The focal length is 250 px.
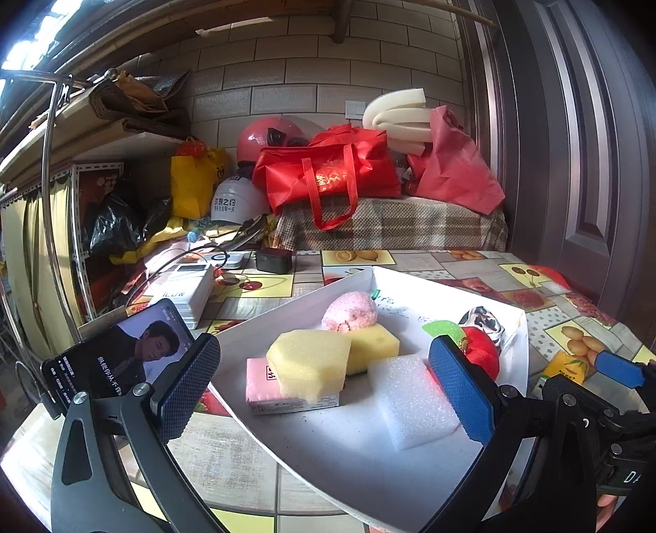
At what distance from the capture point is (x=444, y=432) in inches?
5.78

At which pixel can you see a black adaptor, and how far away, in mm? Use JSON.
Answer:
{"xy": [274, 260], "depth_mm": 474}

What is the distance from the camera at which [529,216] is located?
658mm

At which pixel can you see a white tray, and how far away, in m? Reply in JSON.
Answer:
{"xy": [521, 340], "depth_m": 0.213}

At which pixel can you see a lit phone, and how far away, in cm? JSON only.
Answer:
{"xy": [119, 361], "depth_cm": 15.3}

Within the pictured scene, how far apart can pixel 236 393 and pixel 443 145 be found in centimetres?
76.6

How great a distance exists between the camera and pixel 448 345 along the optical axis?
9.5 centimetres

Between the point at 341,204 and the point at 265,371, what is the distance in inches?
21.69

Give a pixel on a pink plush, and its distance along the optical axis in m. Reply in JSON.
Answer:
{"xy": [349, 312], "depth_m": 0.252}

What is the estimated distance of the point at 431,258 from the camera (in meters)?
0.56

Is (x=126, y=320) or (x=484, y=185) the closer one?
(x=126, y=320)

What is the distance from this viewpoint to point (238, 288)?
41.1cm

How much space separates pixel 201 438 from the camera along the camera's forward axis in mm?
145

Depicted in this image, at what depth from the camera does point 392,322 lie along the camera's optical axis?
0.32 metres

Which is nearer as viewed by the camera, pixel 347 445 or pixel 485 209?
pixel 347 445

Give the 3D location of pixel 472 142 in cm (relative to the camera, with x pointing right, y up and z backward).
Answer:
(47.6, 40.6, -64.0)

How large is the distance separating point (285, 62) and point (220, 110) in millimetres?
347

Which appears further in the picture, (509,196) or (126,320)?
(509,196)

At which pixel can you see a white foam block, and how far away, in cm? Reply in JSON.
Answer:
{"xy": [414, 406], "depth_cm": 16.4}

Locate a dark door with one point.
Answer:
(595,164)

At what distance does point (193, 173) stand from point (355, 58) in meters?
0.82

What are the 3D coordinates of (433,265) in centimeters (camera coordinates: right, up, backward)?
(24.2, 0.7, -52.5)

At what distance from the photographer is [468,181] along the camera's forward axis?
0.62 m
